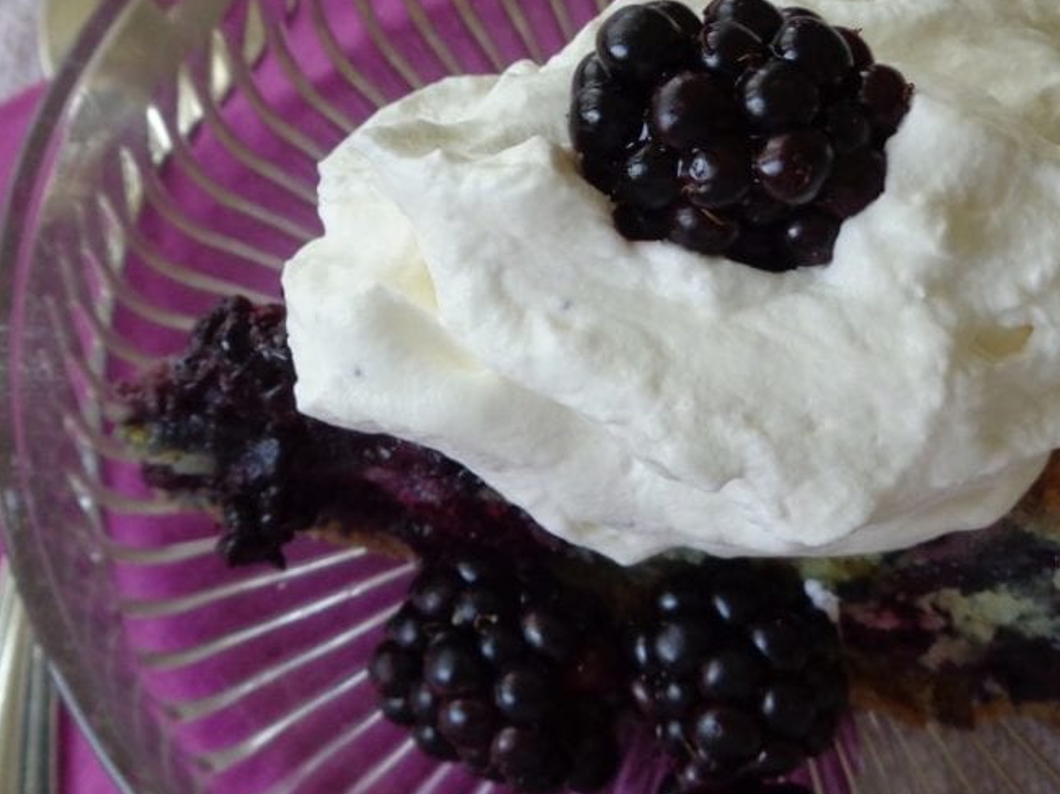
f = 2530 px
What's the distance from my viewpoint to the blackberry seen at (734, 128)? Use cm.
19.8

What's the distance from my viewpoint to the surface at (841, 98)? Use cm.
20.1

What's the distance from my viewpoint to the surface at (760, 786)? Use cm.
23.3

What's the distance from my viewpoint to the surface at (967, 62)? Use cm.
21.7

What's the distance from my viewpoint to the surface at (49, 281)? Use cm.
25.6

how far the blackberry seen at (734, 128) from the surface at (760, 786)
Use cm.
6.7

